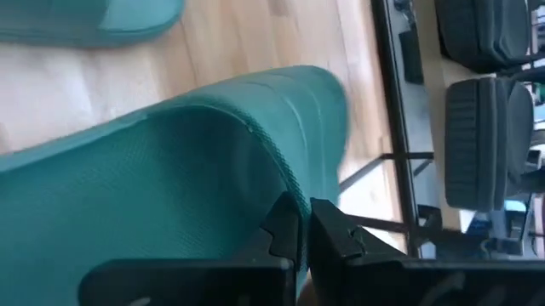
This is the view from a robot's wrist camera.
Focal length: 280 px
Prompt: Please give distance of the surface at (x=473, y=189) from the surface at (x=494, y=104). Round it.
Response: ~4 cm

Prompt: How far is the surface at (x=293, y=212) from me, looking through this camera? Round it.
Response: That's 8 cm.

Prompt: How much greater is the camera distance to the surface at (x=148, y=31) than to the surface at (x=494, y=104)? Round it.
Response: Estimated 4 cm.

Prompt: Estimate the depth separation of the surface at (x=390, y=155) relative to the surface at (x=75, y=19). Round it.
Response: It's 31 cm deeper.

